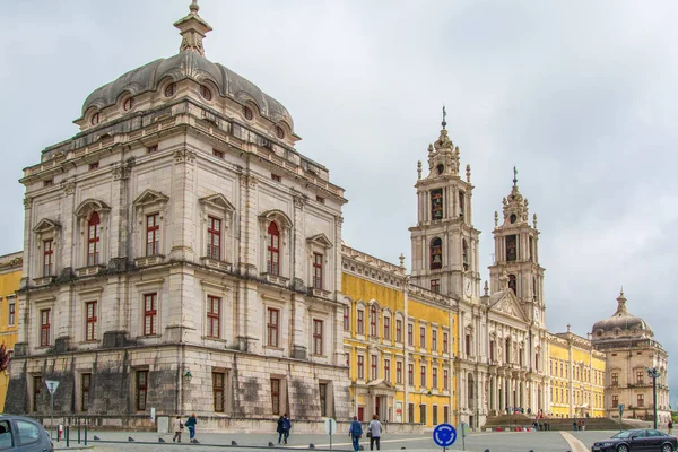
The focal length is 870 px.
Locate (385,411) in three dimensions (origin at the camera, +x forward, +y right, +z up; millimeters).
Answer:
(60812, 3275, -12982)

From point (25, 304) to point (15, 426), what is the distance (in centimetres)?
3128

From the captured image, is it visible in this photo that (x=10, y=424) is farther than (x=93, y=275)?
No

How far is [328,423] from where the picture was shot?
1046 inches

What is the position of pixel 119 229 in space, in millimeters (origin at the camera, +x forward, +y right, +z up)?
(42250, -10664, -192)

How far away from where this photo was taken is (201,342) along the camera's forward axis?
40.0 metres

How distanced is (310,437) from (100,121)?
21.2m

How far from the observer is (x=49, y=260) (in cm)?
4591

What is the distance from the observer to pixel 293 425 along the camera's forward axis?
43.4 m

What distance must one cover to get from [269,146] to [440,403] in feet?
109

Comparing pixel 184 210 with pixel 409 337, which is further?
pixel 409 337

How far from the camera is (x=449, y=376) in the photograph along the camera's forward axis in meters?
73.4

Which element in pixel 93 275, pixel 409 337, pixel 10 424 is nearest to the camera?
pixel 10 424

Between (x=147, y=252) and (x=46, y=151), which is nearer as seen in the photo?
(x=147, y=252)

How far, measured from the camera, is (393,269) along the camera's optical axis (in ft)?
210

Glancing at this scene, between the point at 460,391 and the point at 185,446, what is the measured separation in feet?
164

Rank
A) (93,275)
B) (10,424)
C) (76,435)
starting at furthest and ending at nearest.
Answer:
(93,275) → (76,435) → (10,424)

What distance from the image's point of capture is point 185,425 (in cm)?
3406

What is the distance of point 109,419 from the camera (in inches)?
1540

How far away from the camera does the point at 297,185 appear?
157ft

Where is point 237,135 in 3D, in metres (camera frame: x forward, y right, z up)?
(45.09, -5.24, 4.71)

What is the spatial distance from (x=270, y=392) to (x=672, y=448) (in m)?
18.8

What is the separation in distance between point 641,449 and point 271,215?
21.0m
